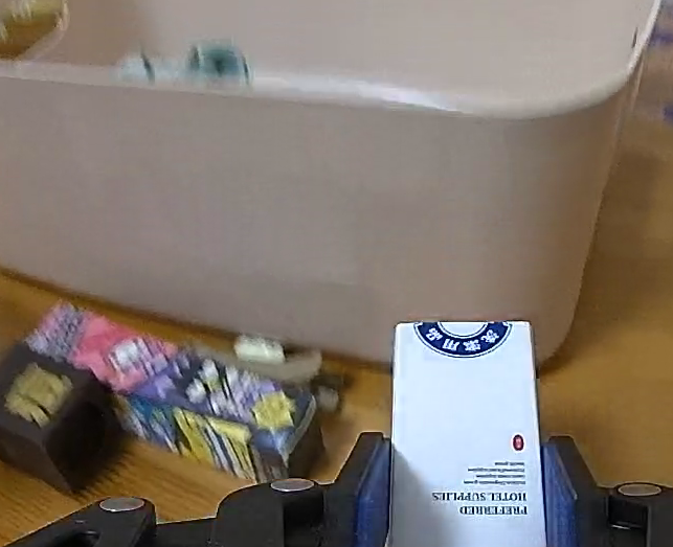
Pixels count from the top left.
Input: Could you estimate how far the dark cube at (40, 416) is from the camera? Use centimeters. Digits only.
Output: 24.1
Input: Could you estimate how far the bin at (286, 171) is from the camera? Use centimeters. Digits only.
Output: 21.6
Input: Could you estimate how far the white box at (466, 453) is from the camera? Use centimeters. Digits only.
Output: 13.5
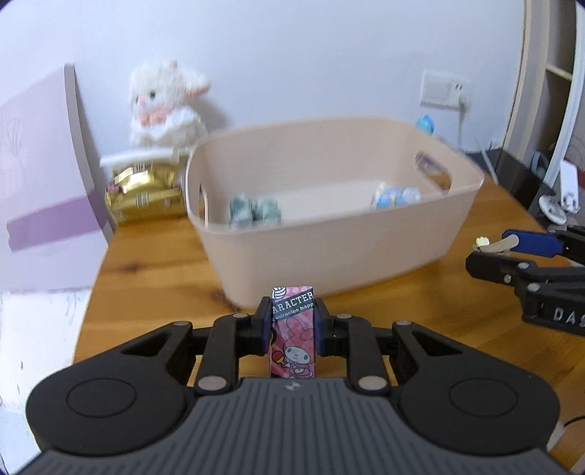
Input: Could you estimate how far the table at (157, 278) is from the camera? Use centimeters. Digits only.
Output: 30.6
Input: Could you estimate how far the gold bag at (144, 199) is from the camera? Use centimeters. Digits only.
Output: 36.4
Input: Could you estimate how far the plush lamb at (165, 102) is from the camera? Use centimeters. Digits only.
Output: 38.7
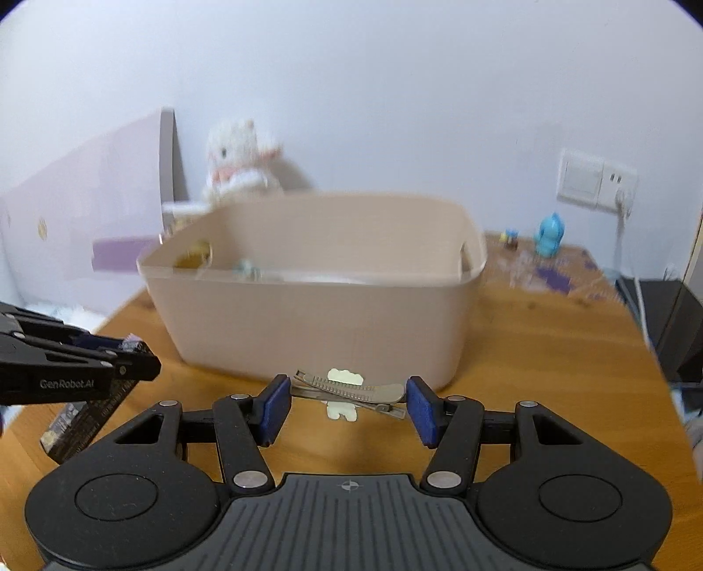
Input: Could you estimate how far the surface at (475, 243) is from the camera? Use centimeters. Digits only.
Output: 25.3
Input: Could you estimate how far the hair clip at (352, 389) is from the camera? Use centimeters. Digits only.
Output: 13.4
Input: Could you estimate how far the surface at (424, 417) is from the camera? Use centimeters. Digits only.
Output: 10.3
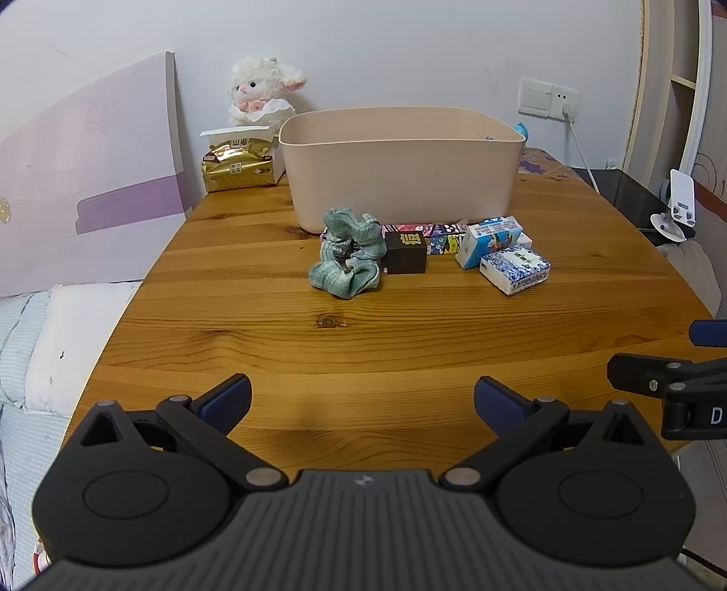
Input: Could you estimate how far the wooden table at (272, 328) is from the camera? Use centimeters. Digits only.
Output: 29.8
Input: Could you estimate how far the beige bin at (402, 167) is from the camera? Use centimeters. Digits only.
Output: 34.2
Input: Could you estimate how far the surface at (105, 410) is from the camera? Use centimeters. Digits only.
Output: 7.4
